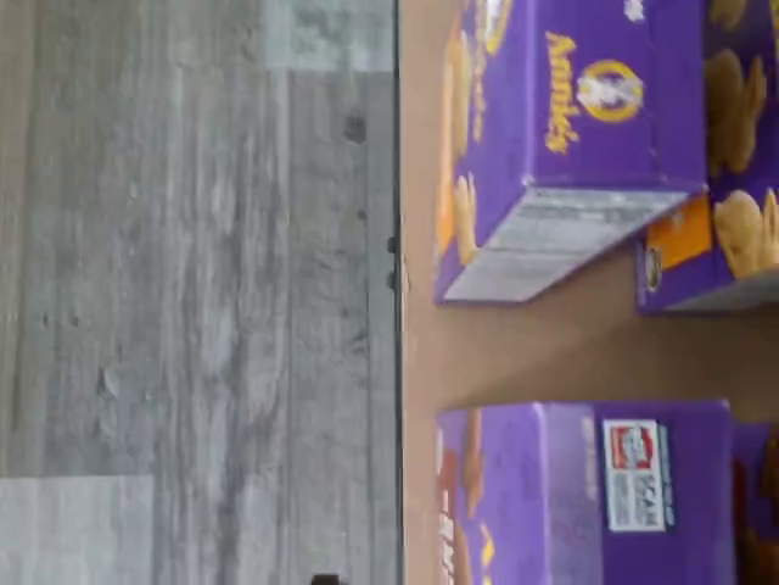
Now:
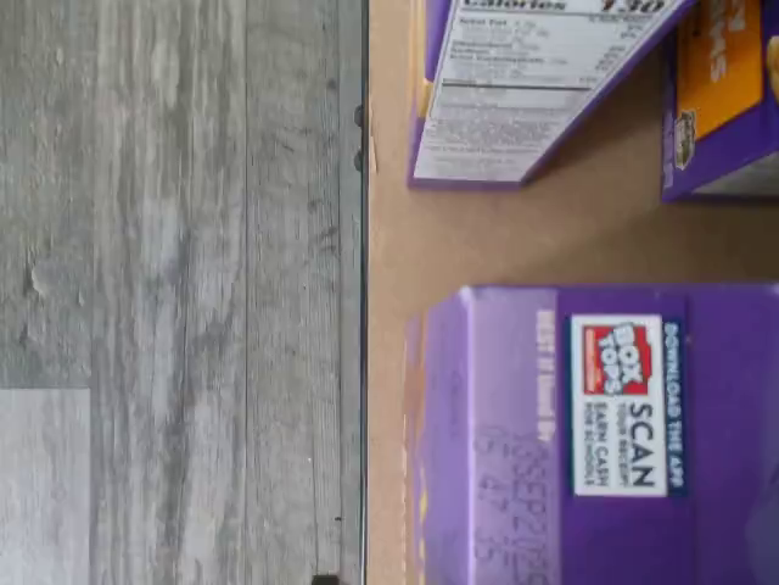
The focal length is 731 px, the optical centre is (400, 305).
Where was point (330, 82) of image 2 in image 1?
[360, 213]
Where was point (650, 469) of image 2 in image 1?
[654, 514]
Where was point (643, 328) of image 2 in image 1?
[646, 428]
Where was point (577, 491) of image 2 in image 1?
[612, 528]
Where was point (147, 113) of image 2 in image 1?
[207, 239]
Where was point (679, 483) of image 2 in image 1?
[672, 522]
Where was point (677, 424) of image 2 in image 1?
[669, 487]
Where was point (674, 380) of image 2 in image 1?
[666, 461]
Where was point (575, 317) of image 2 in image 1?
[605, 422]
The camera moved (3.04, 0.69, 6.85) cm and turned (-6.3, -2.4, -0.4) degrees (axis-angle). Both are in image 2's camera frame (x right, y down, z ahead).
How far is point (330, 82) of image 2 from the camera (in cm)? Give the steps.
In image 1: (360, 213)
Lens distortion: small
Corrected for the turn = (360, 213) rotated by (6.3, 2.4, 0.4) degrees = (391, 130)
Shift in x = 391 - 330 = 61 px
Pixels from centre = 391 - 400 = -9 px
Depth = (focal length * move right - pixels from centre * move ahead) / shift = (731 * 3.04 - (-9) * 6.85) / 61 = (2222.24 - (-61.65)) / 61 = 2283.89 / 61 = 37.4 cm
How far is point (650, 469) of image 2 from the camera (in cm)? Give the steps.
In image 1: (654, 514)
Lens distortion: small
Corrected for the turn = (654, 514) rotated by (6.3, 2.4, 0.4) degrees = (681, 434)
Shift in y = 434 - 469 = -35 px
Pixels from centre = 434 - 305 = 129 px
Depth = (focal length * move down - pixels from centre * move ahead) / shift = (731 * 0.69 - 129 * 6.85) / (-35) = (504.39 - 883.65) / (-35) = -379.26 / (-35) = 10.8 cm
